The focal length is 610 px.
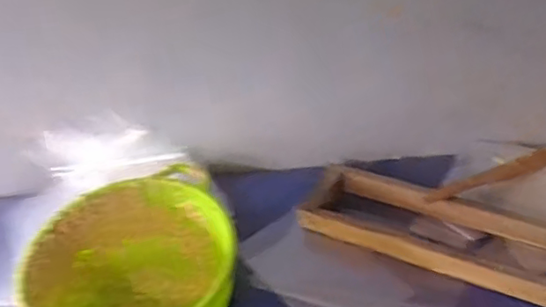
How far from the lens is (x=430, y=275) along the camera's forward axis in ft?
2.214

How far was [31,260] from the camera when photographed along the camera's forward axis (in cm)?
65.0

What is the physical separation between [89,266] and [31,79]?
24.3 cm

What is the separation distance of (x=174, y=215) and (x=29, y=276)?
163 mm

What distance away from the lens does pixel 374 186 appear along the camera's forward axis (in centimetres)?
74.8

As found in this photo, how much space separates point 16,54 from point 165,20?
183mm

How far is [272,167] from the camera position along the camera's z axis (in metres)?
0.842

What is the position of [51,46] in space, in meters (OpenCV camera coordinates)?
(-0.262, -0.128, 0.772)

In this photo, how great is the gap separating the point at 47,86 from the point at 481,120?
0.552m

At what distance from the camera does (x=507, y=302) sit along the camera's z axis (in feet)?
2.066

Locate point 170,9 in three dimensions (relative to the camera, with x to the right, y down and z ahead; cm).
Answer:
(-11.8, -16.9, 73.9)

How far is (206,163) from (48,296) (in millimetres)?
279

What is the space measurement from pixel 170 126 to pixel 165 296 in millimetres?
233

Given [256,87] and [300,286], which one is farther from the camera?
[256,87]

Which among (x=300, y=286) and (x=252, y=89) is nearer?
(x=300, y=286)

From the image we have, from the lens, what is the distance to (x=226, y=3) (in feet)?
2.364

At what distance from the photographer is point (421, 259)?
69.5 cm

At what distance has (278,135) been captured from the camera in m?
0.807

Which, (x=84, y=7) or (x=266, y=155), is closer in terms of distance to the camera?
(x=84, y=7)

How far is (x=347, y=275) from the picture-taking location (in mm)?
691

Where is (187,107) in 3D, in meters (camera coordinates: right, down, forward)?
(-0.109, -0.059, 0.811)
